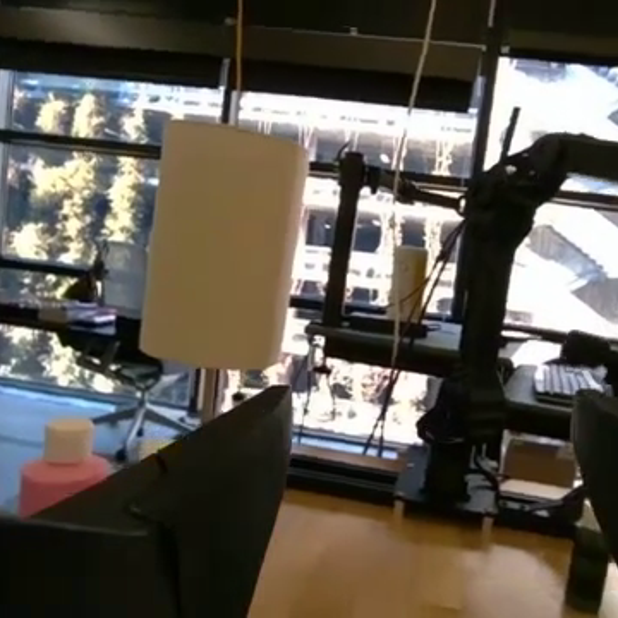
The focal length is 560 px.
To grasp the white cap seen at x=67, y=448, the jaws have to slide left.
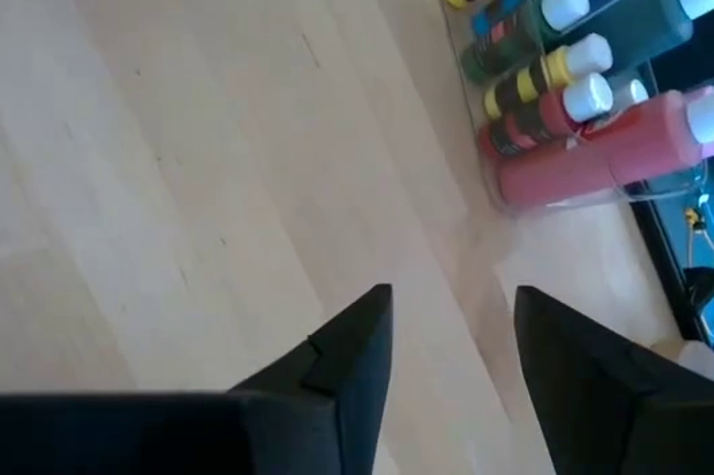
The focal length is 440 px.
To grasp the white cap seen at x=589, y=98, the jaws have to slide right.
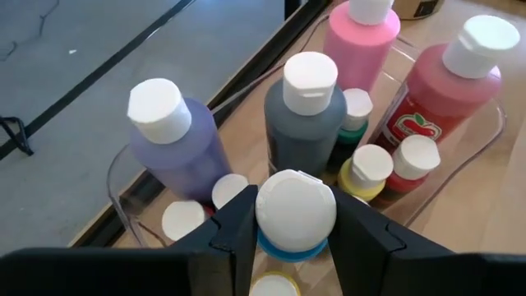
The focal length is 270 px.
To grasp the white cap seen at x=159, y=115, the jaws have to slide left.
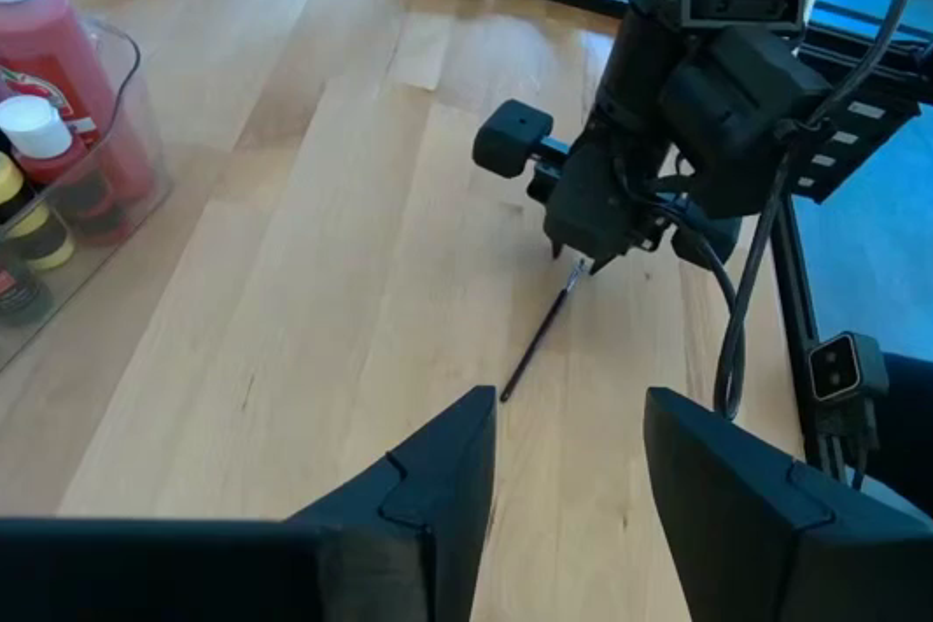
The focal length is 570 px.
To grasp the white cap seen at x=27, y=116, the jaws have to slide left.
